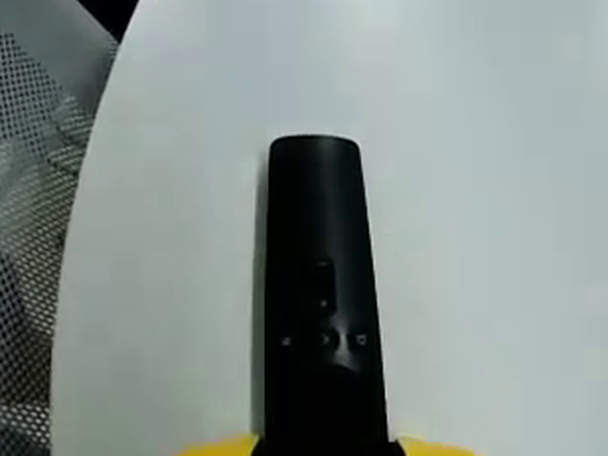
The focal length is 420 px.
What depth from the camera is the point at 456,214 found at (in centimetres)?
16.0

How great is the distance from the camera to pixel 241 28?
0.234 metres

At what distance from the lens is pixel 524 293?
14.1cm

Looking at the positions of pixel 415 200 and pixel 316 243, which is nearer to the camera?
pixel 316 243

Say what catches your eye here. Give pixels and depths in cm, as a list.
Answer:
- black remote (316, 322): 12.2 cm
- white counter (589, 233): 15.2 cm

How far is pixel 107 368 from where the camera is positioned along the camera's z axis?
13.3 centimetres

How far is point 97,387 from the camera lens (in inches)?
5.08

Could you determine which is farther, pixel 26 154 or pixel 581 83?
pixel 581 83

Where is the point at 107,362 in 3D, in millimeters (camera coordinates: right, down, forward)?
(-72, 48, 134)

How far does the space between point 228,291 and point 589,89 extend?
0.237 meters

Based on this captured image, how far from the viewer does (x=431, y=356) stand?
0.131m

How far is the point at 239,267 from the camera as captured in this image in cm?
15.2

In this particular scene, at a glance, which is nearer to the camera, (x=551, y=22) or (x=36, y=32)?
(x=36, y=32)

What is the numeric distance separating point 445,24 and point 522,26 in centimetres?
6.2

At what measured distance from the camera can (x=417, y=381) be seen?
127 mm

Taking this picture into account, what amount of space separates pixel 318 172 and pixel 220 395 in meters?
0.084

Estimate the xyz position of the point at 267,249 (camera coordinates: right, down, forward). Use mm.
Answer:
(-13, 7, 143)

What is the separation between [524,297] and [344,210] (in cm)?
7.6
